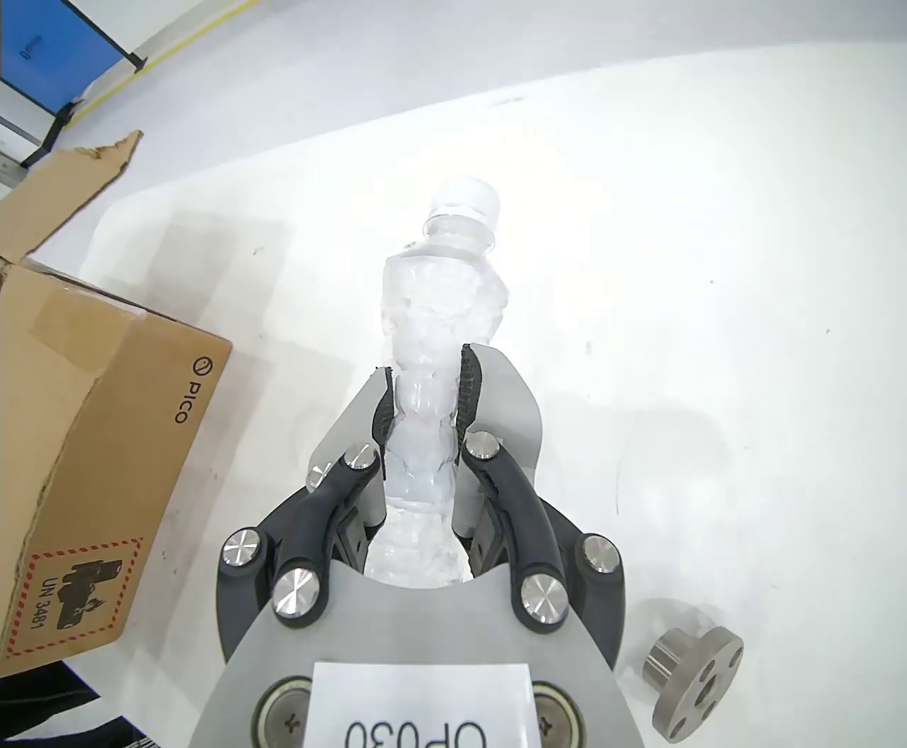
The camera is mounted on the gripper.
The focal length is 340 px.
Query: Where along the depth axis is the small metal flange, counting from the camera in centimeters?
Result: Somewhere near 12.8 cm.
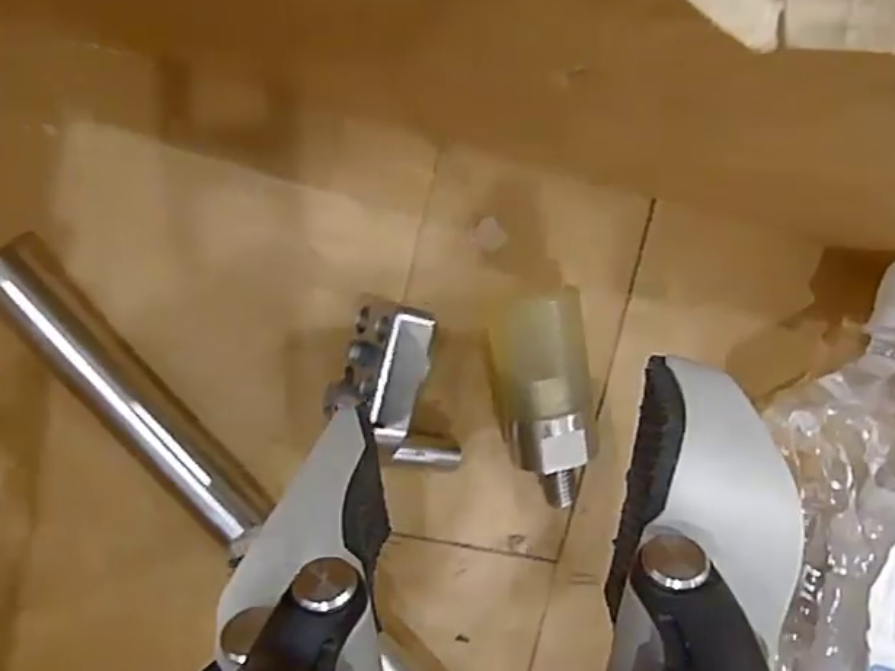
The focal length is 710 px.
Query: Where along the depth axis is the steel rod, counting from the camera in centimeters?
Result: Somewhere near 16.8 cm.
